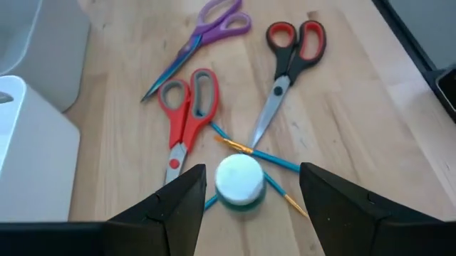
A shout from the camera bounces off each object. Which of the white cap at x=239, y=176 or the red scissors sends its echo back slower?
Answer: the red scissors
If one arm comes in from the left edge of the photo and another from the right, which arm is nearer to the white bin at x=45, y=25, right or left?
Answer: left
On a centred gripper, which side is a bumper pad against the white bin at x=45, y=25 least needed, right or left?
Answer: right
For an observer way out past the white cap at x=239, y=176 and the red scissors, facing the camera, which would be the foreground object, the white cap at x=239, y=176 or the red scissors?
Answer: the red scissors
